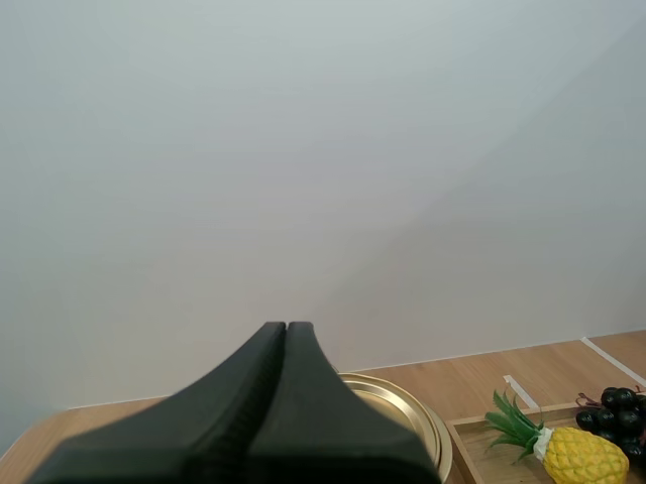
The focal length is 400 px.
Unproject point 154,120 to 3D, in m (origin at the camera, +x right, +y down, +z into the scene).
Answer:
(-0.200, -0.135, 0.453)

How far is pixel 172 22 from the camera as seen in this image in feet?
1.396

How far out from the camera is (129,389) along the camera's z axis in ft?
1.834

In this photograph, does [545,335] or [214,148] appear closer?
[214,148]

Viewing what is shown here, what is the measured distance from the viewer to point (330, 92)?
18.33 inches

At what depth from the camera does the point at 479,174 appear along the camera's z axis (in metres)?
0.519

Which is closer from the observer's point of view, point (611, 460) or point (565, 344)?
point (611, 460)

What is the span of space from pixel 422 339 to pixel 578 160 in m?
0.331

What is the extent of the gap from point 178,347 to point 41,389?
0.198 metres

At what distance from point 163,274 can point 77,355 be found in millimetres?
172

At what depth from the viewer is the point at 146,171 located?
468mm

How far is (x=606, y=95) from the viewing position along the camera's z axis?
0.507 m

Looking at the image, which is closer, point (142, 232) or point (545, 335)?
point (142, 232)

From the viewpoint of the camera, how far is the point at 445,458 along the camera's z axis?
352 mm

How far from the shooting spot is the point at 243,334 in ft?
1.809

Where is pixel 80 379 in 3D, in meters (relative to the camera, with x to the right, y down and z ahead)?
(-0.346, 0.200, 0.545)

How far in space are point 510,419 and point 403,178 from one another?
29.8cm

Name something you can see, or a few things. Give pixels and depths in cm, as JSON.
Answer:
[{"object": "pot", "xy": [405, 408], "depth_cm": 41.7}]
